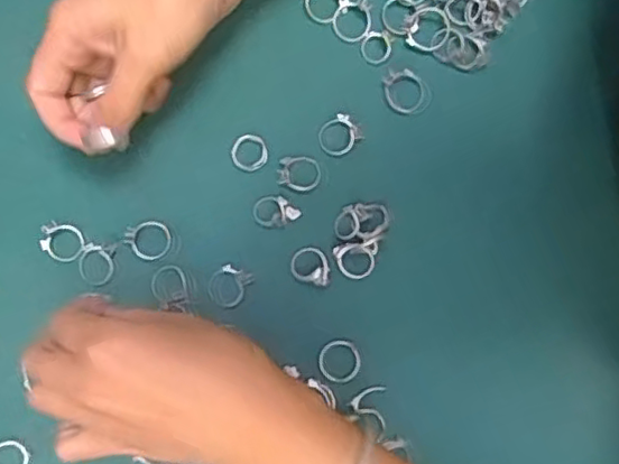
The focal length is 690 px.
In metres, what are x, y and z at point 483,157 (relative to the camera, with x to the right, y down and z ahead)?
(0.095, -0.040, 0.368)

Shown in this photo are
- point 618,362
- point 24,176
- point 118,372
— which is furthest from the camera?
point 24,176

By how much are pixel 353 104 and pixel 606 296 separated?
6.75 inches

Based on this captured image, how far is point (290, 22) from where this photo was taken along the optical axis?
1.299 feet

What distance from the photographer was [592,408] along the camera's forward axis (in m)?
0.351

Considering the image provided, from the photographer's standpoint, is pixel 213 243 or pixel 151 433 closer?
pixel 151 433

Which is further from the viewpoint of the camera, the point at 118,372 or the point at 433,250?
the point at 433,250

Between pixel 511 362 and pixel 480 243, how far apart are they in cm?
6.5

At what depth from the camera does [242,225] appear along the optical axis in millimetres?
378

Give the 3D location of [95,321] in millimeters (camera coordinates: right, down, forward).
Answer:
(-92, 38, 300)

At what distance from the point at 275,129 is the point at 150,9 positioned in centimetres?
10.5

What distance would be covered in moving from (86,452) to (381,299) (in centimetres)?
16.1

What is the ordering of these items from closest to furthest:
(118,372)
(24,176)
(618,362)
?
(118,372), (618,362), (24,176)

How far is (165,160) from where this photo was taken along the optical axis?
15.33 inches

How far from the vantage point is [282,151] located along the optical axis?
0.383m

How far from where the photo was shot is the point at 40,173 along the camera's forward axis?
0.396 metres

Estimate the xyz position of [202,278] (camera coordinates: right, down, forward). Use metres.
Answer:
(-0.058, 0.025, 0.374)

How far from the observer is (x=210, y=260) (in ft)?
1.232

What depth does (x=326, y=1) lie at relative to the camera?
395 mm

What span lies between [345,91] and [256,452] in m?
0.202

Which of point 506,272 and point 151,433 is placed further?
point 506,272

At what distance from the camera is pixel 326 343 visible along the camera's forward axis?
0.365 meters

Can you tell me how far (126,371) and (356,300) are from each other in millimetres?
131
